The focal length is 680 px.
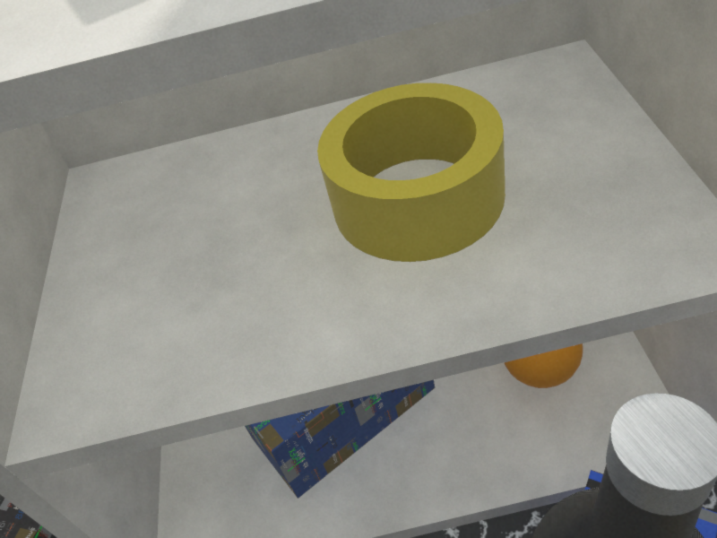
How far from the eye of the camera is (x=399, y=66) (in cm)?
49.3

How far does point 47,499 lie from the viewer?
1.213 feet

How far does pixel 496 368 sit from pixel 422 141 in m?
0.21

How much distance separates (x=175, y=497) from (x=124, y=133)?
0.914 feet

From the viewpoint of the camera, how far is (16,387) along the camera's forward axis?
36.7 centimetres

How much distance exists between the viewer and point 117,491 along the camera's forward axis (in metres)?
0.46

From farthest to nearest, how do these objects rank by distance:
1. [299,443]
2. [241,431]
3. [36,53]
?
[241,431], [299,443], [36,53]

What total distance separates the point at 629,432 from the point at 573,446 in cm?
32.0

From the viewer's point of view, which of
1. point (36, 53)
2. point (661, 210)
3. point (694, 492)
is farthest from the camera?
point (661, 210)

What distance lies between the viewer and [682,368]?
0.47 metres

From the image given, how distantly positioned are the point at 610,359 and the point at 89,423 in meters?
0.39

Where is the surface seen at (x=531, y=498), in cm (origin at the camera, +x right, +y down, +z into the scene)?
(12.1, 16.0, 47.4)

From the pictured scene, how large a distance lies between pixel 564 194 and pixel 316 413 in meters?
0.22

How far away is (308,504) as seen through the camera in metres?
0.50

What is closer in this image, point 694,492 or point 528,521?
point 694,492

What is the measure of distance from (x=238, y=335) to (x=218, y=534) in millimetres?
207

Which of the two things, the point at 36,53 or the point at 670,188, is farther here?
the point at 670,188

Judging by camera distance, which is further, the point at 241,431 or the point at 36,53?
the point at 241,431

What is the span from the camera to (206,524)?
50.4 cm

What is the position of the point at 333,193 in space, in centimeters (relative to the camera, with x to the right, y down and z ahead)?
(-1.4, -4.2, 37.7)

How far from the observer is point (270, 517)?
49.9cm

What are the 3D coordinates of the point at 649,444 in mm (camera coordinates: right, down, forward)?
(82, 50, 192)

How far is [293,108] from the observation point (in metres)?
0.50
